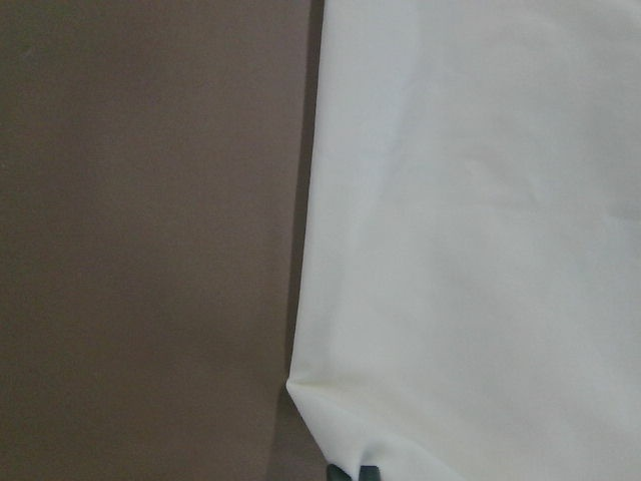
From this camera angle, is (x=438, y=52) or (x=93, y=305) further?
(x=438, y=52)

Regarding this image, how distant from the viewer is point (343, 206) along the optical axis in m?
0.198

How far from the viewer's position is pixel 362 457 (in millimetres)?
167

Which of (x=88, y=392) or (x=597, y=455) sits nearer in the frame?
(x=88, y=392)

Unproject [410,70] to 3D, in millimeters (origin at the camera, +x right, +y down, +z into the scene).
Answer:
(40, -77, 208)

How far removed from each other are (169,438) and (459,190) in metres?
0.157

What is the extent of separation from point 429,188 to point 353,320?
0.066 meters

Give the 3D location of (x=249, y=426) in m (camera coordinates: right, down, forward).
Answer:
(-0.028, 0.072, 0.183)

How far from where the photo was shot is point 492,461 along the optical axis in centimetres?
19.2

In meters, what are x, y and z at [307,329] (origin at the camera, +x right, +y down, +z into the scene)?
(-0.005, 0.035, 0.189)

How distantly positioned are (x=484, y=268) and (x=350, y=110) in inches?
3.55

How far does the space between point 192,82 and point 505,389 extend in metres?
0.185

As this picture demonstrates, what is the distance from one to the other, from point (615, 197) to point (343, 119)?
0.438ft

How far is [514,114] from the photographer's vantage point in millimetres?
215

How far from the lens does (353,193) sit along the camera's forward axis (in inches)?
7.83

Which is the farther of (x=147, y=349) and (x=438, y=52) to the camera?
(x=438, y=52)

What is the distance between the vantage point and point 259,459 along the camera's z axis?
182mm

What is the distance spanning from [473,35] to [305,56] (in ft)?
0.261

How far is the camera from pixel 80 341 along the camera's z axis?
0.177 m

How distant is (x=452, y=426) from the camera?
0.631 ft

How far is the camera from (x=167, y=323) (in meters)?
0.183
